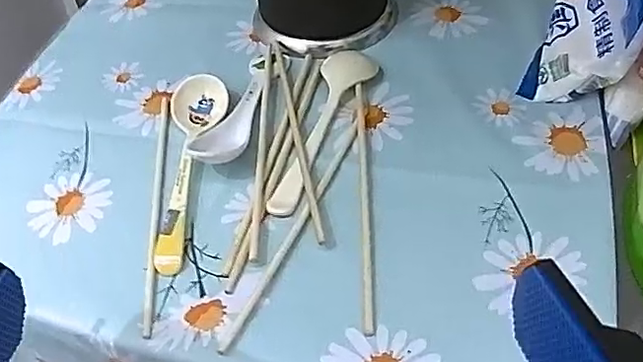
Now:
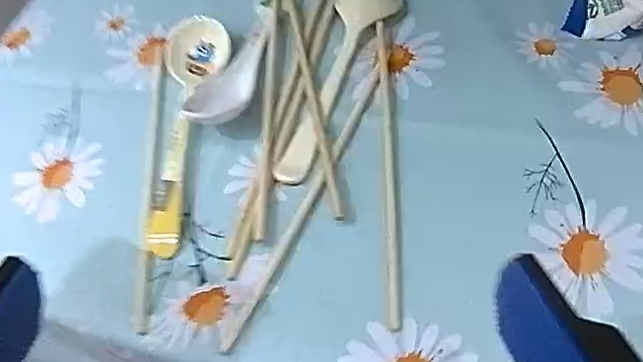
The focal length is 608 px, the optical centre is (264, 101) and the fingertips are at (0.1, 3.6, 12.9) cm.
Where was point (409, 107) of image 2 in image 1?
[382, 157]
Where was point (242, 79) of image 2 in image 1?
[239, 128]
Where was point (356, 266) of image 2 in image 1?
[337, 283]
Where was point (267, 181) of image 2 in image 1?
[260, 213]
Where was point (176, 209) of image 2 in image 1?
[179, 234]
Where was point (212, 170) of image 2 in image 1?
[211, 203]
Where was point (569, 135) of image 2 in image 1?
[519, 180]
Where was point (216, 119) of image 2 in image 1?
[216, 160]
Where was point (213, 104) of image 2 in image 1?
[214, 147]
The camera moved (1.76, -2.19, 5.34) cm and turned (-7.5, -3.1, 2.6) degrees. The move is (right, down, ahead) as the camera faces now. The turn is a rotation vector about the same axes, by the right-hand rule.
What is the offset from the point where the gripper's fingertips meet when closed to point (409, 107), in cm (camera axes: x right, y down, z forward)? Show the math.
In image 1: (382, 157)
Lens distortion: small
Corrected for the turn = (382, 157) rotated by (7.5, 3.1, -2.6) degrees = (417, 71)
Disparity in y = 71 - 107 = -36 px
Pixels from centre = 71 - 101 = -30 px
Depth = (focal length * move down - pixels from centre * move ahead) / disparity = (608 * (-2.19) - (-30) * 5.34) / (-36) = (-1331.52 - (-160.2)) / (-36) = -1171.32 / (-36) = 32.5 cm
Right of the camera ~ 7.9 cm
Down from the camera ~ 0.3 cm
Offset = (right, down, depth) - fingertips = (7.9, 0.3, 32.5) - (0.1, 3.6, 12.9) = (7.8, -3.3, 19.6) cm
Between the fingers? no
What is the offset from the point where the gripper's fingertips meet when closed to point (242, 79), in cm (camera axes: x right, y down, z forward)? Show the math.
In image 1: (239, 128)
Lens distortion: small
Corrected for the turn = (239, 128) rotated by (7.5, 3.1, -2.6) degrees = (271, 49)
Disparity in y = 49 - 79 = -30 px
Pixels from centre = 49 - 101 = -52 px
Depth = (focal length * move down - pixels from centre * move ahead) / disparity = (608 * (-2.19) - (-52) * 5.34) / (-30) = (-1331.52 - (-277.68)) / (-30) = -1053.84 / (-30) = 35.1 cm
Right of the camera = (x - centre x) * depth / focal length = (242 - 264) * 35.1 / 608 = -1.3 cm
Down from the camera = (y - centre y) * depth / focal length = (79 - 101) * 35.1 / 608 = -1.3 cm
Offset = (right, down, depth) - fingertips = (-1.3, -1.3, 35.1) - (0.1, 3.6, 12.9) = (-1.4, -4.9, 22.2) cm
Between the fingers? no
